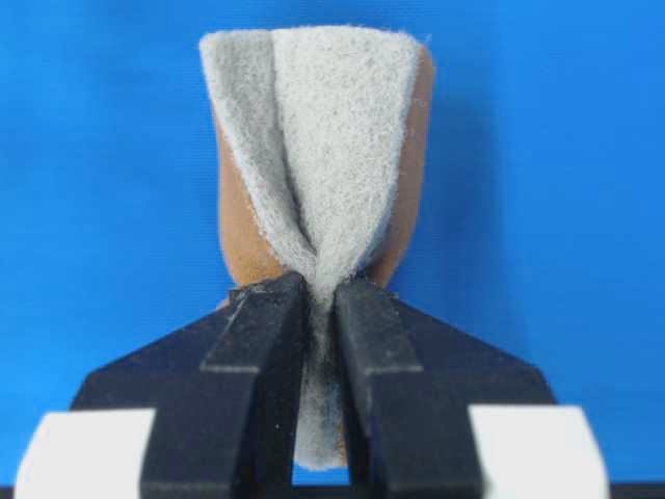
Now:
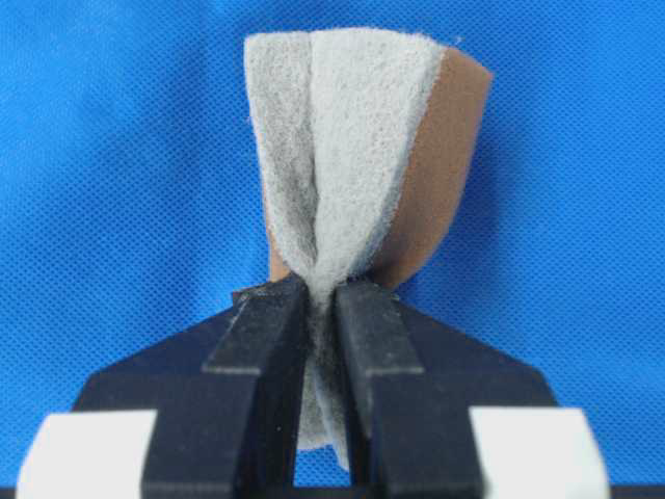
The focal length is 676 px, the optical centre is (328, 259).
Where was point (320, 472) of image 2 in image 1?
hidden
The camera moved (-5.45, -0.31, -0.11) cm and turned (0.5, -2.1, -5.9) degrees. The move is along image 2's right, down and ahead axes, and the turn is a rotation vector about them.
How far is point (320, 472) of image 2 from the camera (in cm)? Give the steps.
Match in image 1: hidden, so can't triangulate
Depth ≈ 18.6 cm
